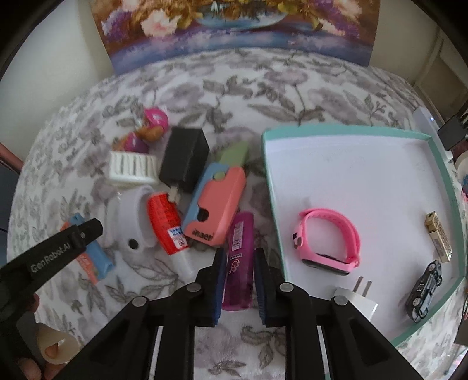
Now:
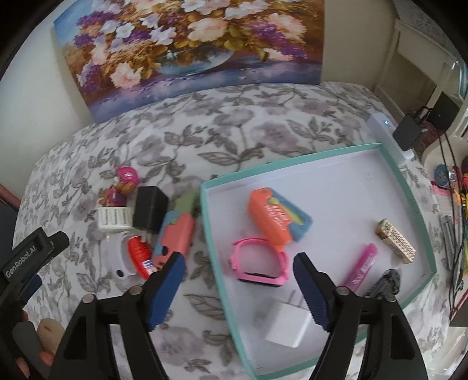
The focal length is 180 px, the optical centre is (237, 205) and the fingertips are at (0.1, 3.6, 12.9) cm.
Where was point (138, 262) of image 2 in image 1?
[162, 230]
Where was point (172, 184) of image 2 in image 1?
[214, 133]
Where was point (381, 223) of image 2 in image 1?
[431, 215]
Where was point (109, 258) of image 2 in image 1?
[118, 222]
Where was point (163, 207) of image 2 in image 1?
[202, 158]
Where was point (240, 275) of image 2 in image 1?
[309, 255]
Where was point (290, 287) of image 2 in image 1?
[356, 274]
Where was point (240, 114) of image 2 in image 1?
[294, 74]
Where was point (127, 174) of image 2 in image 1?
[155, 115]
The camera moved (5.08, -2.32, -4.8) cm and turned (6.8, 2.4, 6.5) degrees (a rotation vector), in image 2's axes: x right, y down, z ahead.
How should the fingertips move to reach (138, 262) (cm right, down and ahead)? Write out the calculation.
Same point in image 1: (162, 230)
Lens distortion: too large to triangulate
Depth ≈ 17.9 cm
Right of the camera ≈ -11.5 cm
Down from the camera ≈ 6.6 cm
Offset = (right, down, depth) - fingertips = (-11.5, 6.6, 17.9) - (0.1, 3.6, 12.9) = (-11.6, 3.0, 5.0) cm
Would closing now pinch that exact spot? no
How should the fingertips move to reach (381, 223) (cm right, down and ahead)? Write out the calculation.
Same point in image 1: (431, 215)
Lens distortion: too large to triangulate
Depth ≈ 18.1 cm
Right of the camera ≈ 19.1 cm
Down from the camera ≈ 2.3 cm
Offset = (right, down, depth) - fingertips = (19.1, 2.3, 18.1) - (0.1, 3.6, 12.9) = (19.0, -1.3, 5.2) cm
Would closing now pinch that exact spot? no
